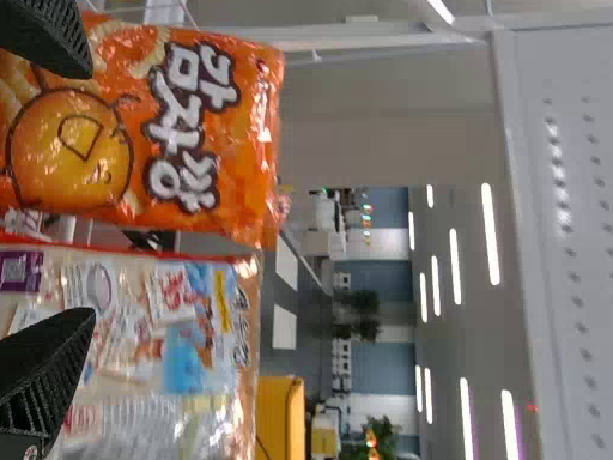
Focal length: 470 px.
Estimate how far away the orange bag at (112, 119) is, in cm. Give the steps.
Actual span: about 13.3 cm
Endpoints: (103, 220), (121, 22)
Span in the image = sqrt((121 - 103)^2 + (220 - 22)^2) = 199 px
Distance from the camera = focal length * actual span / span in the image = 470 * 13.3 / 199 = 31.4 cm
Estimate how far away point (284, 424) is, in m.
2.964
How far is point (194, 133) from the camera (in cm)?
32.2
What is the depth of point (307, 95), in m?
1.739
